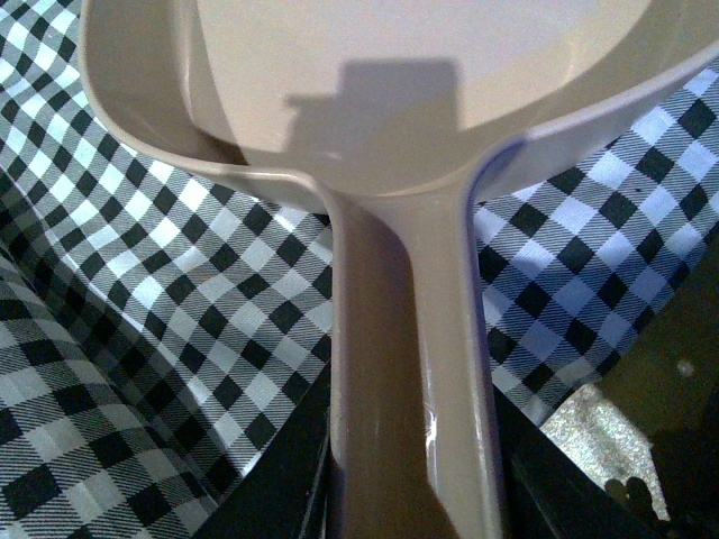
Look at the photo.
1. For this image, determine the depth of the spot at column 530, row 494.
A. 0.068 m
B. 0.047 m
A. 0.068 m
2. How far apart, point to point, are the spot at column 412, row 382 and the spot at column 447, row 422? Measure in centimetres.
1.0 cm
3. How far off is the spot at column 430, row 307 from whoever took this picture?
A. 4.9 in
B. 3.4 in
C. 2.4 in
B. 3.4 in
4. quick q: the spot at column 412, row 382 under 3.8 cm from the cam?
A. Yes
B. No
B. No
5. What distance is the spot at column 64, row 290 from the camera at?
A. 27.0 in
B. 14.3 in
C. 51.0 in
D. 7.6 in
D. 7.6 in
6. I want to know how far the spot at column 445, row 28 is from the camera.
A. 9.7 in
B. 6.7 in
B. 6.7 in
